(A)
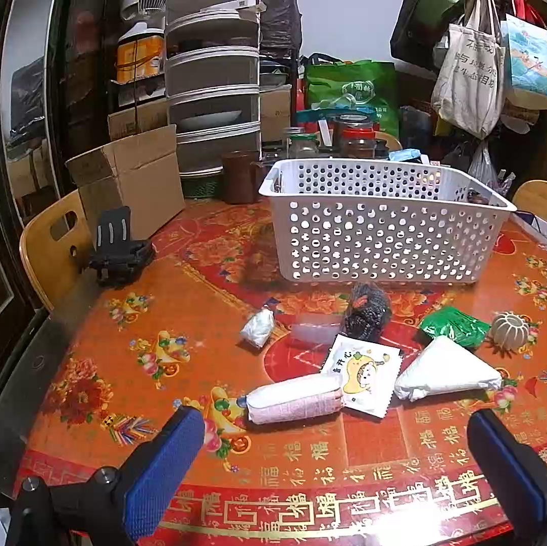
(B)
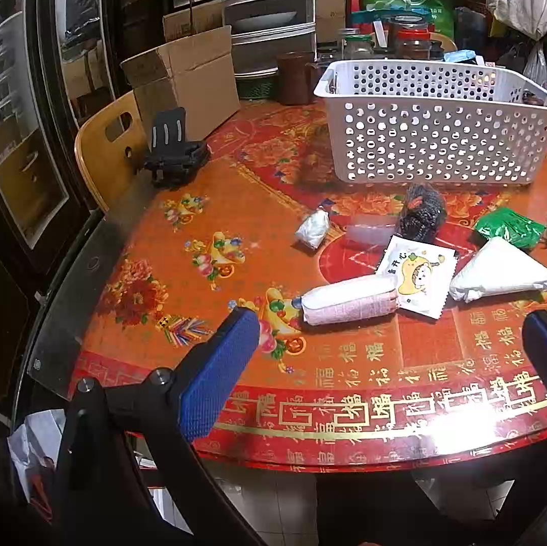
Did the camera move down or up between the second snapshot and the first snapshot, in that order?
up
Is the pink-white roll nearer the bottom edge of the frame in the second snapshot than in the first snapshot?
no
